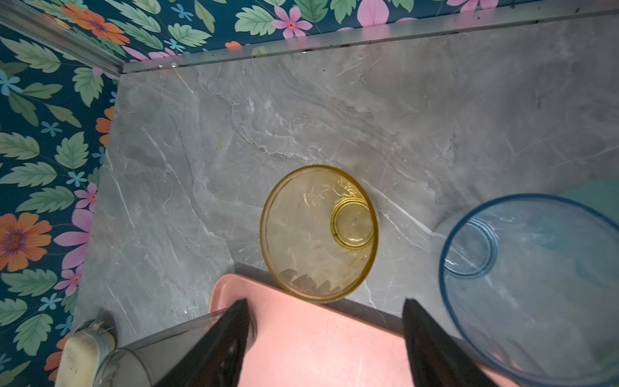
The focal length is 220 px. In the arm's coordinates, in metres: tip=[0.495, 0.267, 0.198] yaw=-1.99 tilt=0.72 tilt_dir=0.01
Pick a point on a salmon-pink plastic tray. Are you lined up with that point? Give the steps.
Salmon-pink plastic tray: pixel (314, 347)
Spot straight below the gripper: (343, 288)
Error right in the image ≈ -0.073 m
Error up in the image ≈ -0.102 m
Image right, in the arm's axes = (cos(yaw), sin(yaw)) = (cos(-1.99), sin(-1.99)) = (-0.407, -0.913)
Image up, in the arm's axes = (-sin(yaw), cos(yaw)) = (0.913, -0.407)
Move = error right × image right + error up × image up = -0.073 × (-0.407, -0.913) + (-0.102) × (0.913, -0.407) = (-0.063, 0.108) m
New position = tip + move = (0.495, 0.267) + (-0.063, 0.108) = (0.432, 0.375) m
Distance to move = √((-0.063)² + 0.108²) = 0.125 m
Lined up (within 0.02 m)? 0.125 ≥ 0.02, so no
